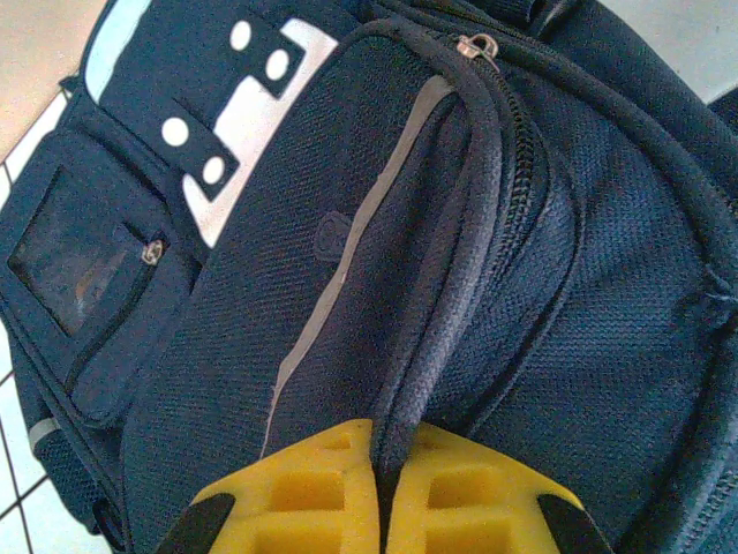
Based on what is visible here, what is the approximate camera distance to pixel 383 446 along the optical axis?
0.076 m

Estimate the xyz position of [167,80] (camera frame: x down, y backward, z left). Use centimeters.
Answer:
(-10.4, -23.7, 10.4)

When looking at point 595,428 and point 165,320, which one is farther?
point 165,320

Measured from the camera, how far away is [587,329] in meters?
0.106

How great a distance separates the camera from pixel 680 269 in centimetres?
10.4

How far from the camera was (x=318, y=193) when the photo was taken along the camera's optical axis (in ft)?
0.491

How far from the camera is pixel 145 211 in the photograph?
239mm

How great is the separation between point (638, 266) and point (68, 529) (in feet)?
1.333

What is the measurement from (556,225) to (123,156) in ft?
0.795

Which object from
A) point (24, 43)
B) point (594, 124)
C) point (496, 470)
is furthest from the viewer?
point (24, 43)

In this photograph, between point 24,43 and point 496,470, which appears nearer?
point 496,470

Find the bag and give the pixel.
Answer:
(347, 231)

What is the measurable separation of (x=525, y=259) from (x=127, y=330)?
0.224 metres

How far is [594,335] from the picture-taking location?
106 mm

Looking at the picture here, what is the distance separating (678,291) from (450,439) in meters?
0.066

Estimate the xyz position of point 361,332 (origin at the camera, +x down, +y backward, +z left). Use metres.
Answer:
(0.013, -0.116, 0.001)

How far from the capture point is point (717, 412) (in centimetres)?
9.6

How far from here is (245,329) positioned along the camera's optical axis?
6.64 inches
